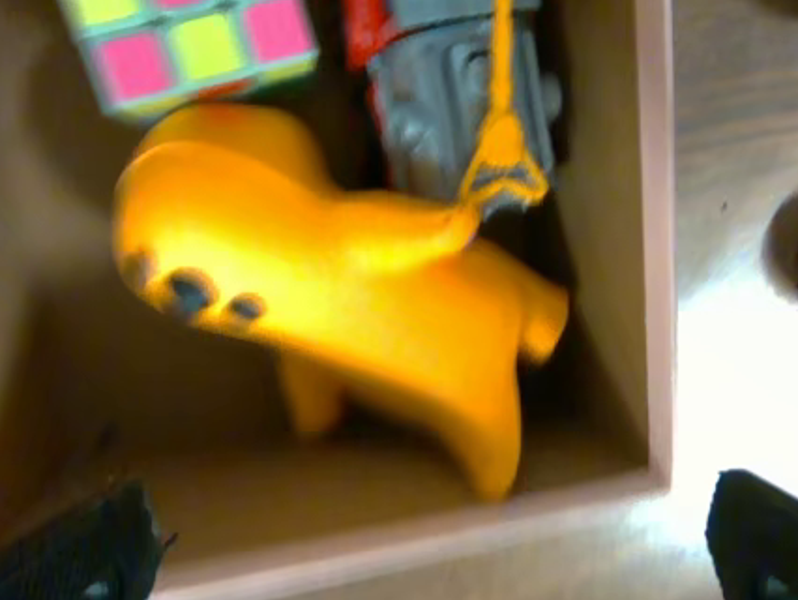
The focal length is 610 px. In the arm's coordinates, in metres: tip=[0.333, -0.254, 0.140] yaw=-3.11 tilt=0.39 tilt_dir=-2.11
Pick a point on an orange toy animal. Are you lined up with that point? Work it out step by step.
Orange toy animal: at (353, 278)
Spot straight below the gripper: (376, 368)
Error right in the image ≈ -0.007 m
Error up in the image ≈ 0.027 m
Image right, in the arm's axes = (cos(yaw), sin(yaw)) = (cos(-3.11), sin(-3.11)) = (-1.000, -0.032)
Image up, in the arm's axes = (-sin(yaw), cos(yaw)) = (0.032, -1.000)
Move = error right · image right + error up · image up = -0.007 · (-1.000, -0.032) + 0.027 · (0.032, -1.000) = (0.008, -0.027) m
Goal = tip + move = (0.333, -0.254) + (0.008, -0.027) = (0.341, -0.281) m
Length of the move = √(0.008² + (-0.027)²) = 0.028 m
Lined up (within 0.02 m)? 0.028 ≥ 0.02, so no
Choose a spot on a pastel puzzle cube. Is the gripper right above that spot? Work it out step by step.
Pastel puzzle cube: at (190, 27)
Spot straight below the gripper: (376, 368)
Error right in the image ≈ -0.049 m
Error up in the image ≈ 0.095 m
Image right, in the arm's axes = (cos(yaw), sin(yaw)) = (cos(-3.11), sin(-3.11)) = (-1.000, -0.032)
Image up, in the arm's axes = (-sin(yaw), cos(yaw)) = (0.032, -1.000)
Move = error right · image right + error up · image up = -0.049 · (-1.000, -0.032) + 0.095 · (0.032, -1.000) = (0.052, -0.093) m
Goal = tip + move = (0.333, -0.254) + (0.052, -0.093) = (0.385, -0.347) m
Length of the move = √(0.052² + (-0.093)²) = 0.107 m
Lined up (within 0.02 m)? 0.107 ≥ 0.02, so no
